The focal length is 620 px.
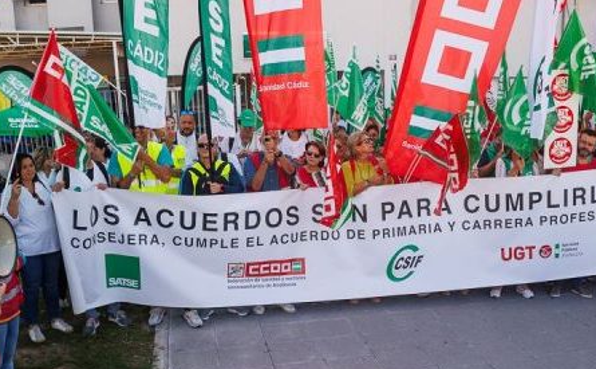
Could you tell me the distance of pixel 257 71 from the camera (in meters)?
6.00

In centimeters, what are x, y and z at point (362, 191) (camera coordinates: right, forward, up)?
(72, 688, -8)

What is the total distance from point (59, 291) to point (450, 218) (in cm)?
449

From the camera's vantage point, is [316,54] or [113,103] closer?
[316,54]

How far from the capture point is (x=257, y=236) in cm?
684

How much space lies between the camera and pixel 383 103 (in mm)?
16539

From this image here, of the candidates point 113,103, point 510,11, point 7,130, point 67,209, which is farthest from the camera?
point 113,103

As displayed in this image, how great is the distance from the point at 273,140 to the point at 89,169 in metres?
2.20

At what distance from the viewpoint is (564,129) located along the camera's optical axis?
6898mm

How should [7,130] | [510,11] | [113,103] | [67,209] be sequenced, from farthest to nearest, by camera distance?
[113,103]
[7,130]
[67,209]
[510,11]

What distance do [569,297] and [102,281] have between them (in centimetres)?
544

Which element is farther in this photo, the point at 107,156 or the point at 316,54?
the point at 107,156

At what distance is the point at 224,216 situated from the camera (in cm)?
677

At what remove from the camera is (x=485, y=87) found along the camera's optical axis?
5559 millimetres

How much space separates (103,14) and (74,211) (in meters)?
18.4

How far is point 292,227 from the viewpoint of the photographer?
6852mm

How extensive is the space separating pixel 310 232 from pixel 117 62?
15652mm

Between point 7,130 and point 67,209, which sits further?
point 7,130

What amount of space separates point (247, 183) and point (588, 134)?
462cm

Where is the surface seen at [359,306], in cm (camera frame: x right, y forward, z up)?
(72, 710, -142)

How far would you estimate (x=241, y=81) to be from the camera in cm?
2183

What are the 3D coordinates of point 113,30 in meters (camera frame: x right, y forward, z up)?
(-6.66, 23.58, 5.53)

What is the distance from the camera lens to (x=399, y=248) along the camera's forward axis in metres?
6.99
